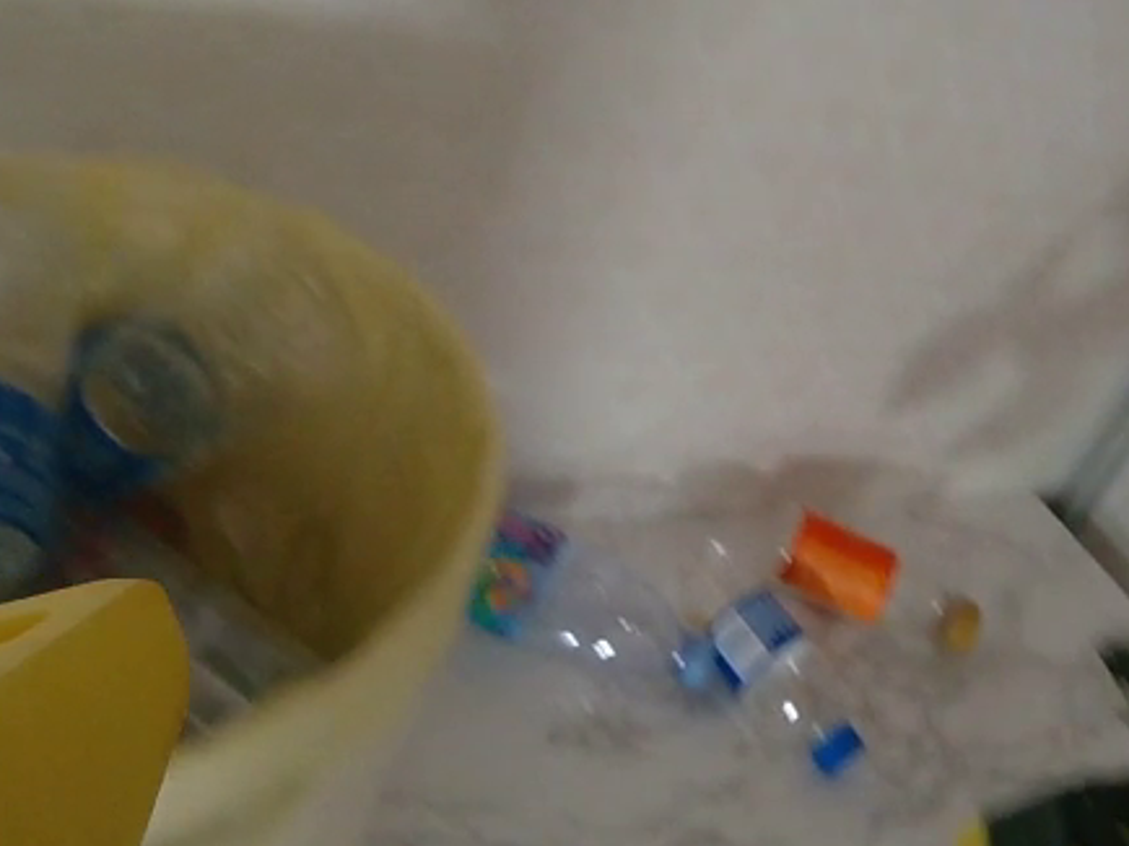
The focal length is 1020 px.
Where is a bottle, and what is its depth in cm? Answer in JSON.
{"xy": [559, 595], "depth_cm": 62.0}
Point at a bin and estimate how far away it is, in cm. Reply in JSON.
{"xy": [343, 509], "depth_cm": 38.7}
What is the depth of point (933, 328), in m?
0.763
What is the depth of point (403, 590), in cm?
34.9
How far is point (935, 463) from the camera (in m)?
0.878
